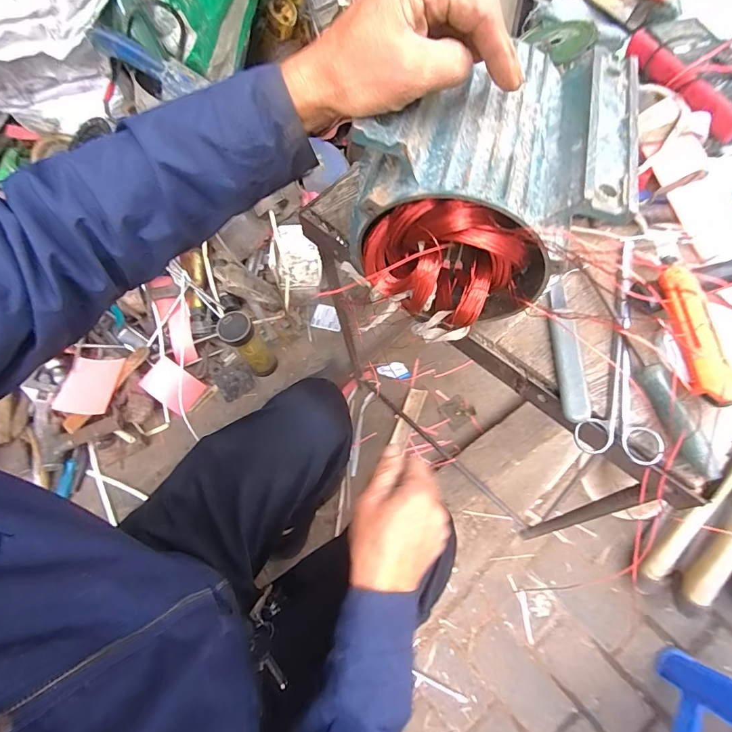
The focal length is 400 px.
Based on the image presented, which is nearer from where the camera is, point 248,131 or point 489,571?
point 248,131

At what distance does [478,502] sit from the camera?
928mm

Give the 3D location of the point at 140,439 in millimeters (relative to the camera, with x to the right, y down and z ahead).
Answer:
(-495, 161, 894)

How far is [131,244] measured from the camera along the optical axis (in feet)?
1.00

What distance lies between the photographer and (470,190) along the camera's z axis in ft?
0.91

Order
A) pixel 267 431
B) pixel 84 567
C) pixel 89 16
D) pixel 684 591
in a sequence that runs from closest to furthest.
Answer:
pixel 84 567
pixel 267 431
pixel 89 16
pixel 684 591

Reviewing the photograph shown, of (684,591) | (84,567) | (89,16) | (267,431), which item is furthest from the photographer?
(684,591)

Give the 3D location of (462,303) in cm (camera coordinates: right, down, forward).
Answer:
(8.8, -5.7, 36.8)

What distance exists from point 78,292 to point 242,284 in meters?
0.63

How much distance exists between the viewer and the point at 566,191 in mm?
283

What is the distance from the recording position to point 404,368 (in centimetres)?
108.9

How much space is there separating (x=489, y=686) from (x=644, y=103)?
1.15 metres

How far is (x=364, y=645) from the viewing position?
1.031 feet

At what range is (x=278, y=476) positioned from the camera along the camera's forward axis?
1.772ft

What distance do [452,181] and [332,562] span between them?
1.693 feet

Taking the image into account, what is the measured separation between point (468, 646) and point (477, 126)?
3.601 feet

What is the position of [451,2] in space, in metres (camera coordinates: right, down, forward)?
(0.049, -0.209, 0.231)

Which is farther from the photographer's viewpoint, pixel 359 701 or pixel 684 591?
pixel 684 591

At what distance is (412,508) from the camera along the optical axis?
349mm

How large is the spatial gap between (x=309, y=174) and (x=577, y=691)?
1.34 metres

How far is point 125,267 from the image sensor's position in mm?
317

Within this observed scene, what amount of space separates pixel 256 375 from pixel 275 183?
2.138 ft

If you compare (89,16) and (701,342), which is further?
(89,16)
